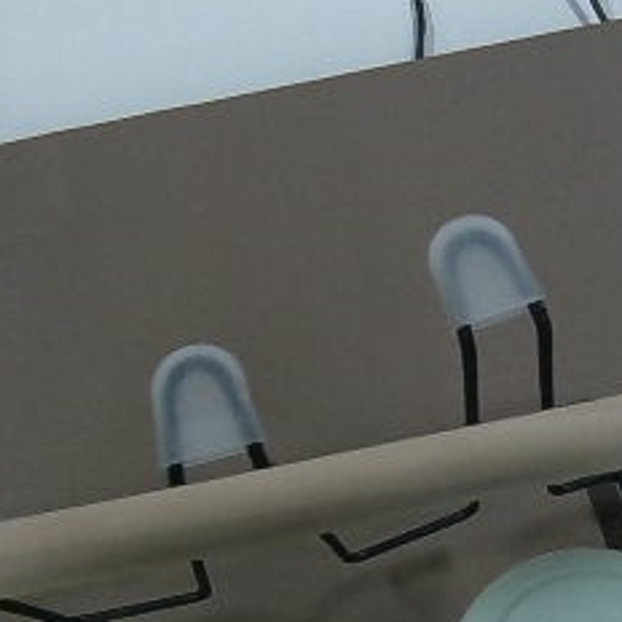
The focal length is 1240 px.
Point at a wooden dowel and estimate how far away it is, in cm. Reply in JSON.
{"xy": [108, 540], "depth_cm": 22.0}
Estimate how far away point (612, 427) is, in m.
0.227
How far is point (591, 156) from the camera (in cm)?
46.2
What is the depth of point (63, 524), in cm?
22.1
